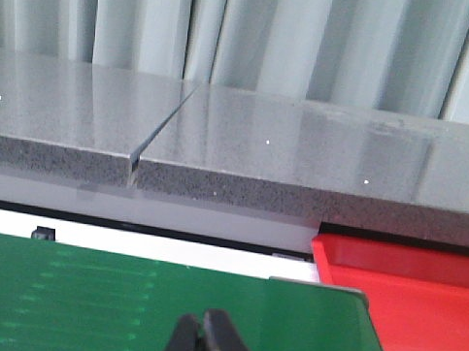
For the red tray at 435,307 to come early in a sideways sweep across the picture, which side should the sweep start on, left or right?
Right
Which side, right or left, should the arm veer to avoid clipping the red tray at 435,307?
Left
